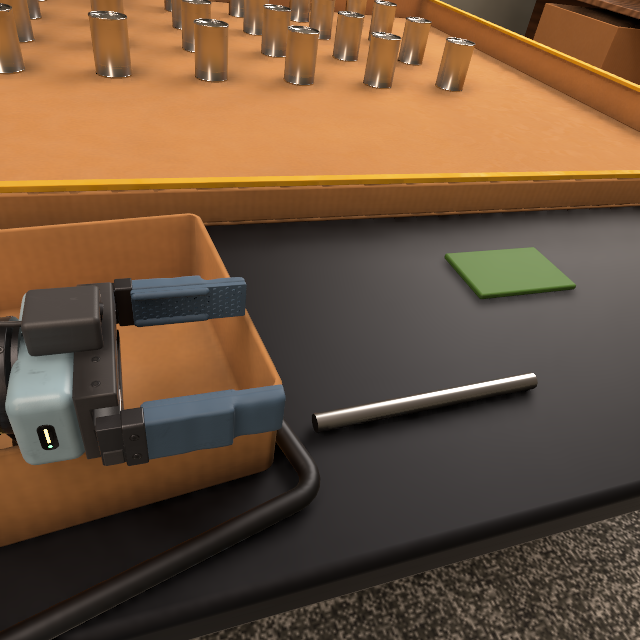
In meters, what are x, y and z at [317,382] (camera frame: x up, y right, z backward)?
(-0.056, -0.002, -0.473)

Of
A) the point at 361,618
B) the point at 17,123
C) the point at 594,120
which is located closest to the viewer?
the point at 17,123

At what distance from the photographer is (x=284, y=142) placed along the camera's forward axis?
891 mm

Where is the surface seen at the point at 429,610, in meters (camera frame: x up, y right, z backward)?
(-0.572, 0.216, -1.033)

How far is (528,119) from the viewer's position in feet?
3.872

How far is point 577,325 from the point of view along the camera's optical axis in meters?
0.593

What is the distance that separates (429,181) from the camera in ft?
2.370

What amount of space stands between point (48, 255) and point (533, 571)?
1128 millimetres

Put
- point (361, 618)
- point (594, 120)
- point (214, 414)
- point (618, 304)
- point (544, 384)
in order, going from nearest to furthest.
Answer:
1. point (214, 414)
2. point (544, 384)
3. point (618, 304)
4. point (361, 618)
5. point (594, 120)

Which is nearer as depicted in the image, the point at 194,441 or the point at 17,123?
the point at 194,441

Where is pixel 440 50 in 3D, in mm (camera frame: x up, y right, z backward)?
(843, 377, -1641)

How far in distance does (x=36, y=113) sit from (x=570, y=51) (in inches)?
85.43

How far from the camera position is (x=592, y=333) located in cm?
58.5

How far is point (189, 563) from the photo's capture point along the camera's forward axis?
0.325 meters

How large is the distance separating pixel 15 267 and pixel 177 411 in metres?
0.292

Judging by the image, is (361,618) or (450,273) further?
(361,618)

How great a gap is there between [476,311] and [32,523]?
1.517 feet

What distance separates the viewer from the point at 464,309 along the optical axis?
0.590m

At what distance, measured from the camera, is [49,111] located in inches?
34.10

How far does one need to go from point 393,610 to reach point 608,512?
72.5 centimetres

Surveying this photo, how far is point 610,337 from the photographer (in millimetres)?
584

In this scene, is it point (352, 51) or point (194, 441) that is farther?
point (352, 51)

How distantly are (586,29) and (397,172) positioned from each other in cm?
182.8
